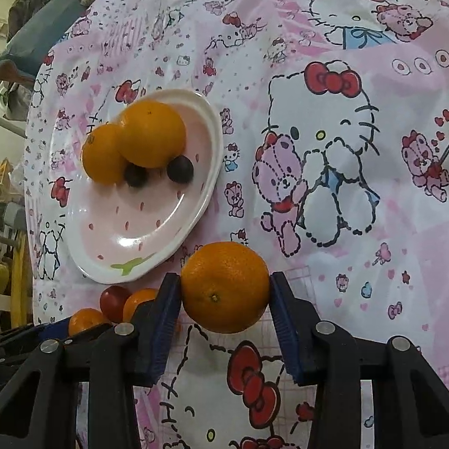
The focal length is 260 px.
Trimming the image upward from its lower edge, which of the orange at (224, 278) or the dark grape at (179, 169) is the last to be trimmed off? The dark grape
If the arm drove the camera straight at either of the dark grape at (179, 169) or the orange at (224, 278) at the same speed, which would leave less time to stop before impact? The orange
